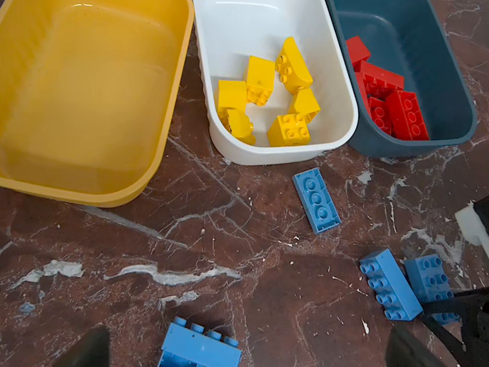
Hand placement for shoving the chunky blue brick at <309, 183> away from the gripper: right or left side of it, from the camera's view? Left.
If a horizontal line swept up the image from its bottom edge, which would it touch first, the yellow wedge brick at <290, 62> or the chunky blue brick at <309, 183>? The chunky blue brick.
Coming at the chunky blue brick at <309, 183> from the side opposite the gripper: is that from the left or right in the image? Right.
